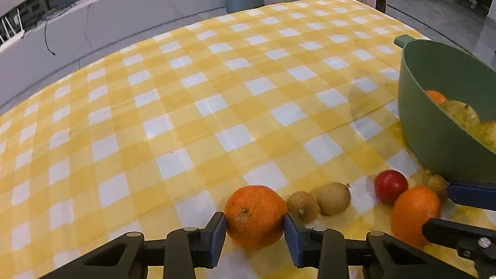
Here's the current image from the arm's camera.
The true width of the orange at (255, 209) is 0.033 meters.
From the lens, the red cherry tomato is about 0.194 meters away.
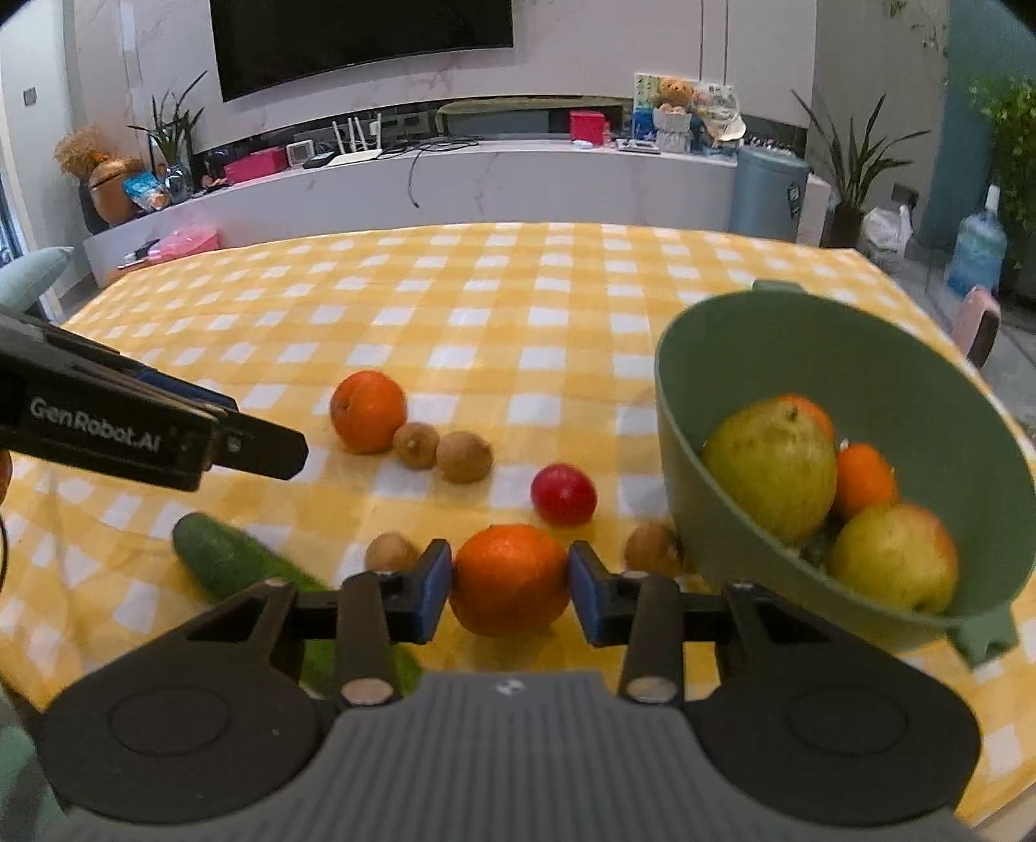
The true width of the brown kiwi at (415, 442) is 0.023 meters.
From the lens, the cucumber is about 0.175 meters away.
